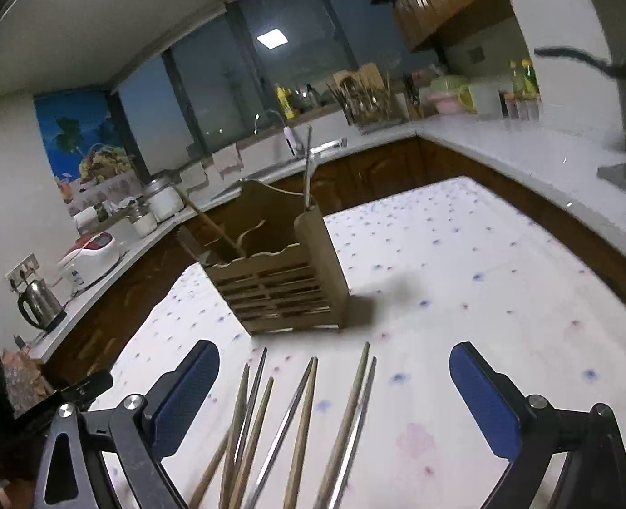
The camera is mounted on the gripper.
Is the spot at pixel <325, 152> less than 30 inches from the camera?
No
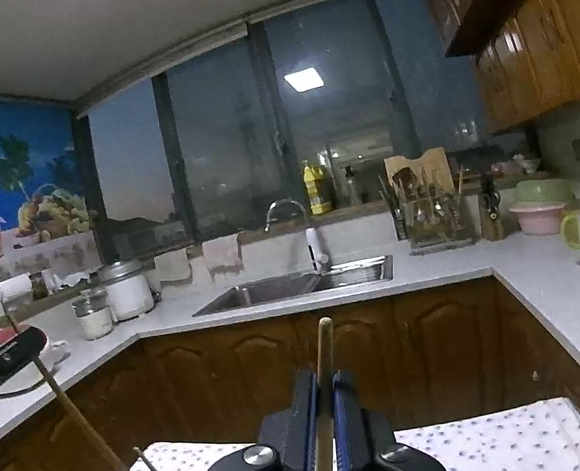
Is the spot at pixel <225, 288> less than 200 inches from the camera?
Yes
